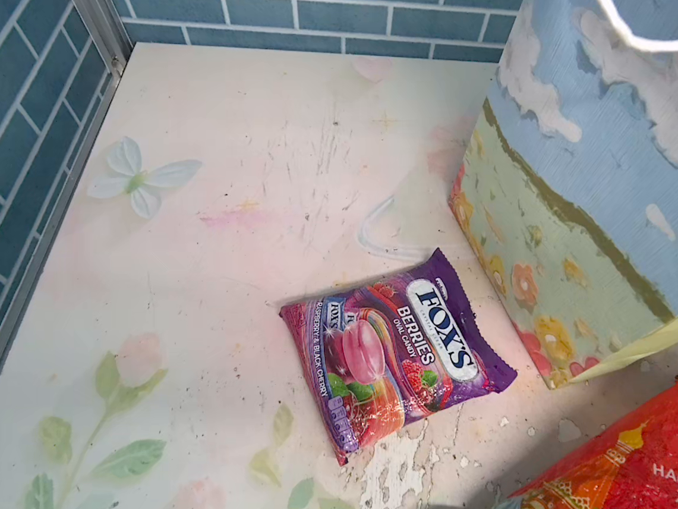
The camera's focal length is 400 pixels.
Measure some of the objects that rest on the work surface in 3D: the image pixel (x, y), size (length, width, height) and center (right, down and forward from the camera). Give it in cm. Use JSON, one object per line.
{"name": "purple candy bag", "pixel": [389, 354], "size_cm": [16.1, 12.6, 3.3], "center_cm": [4.9, 7.7, 34.1]}

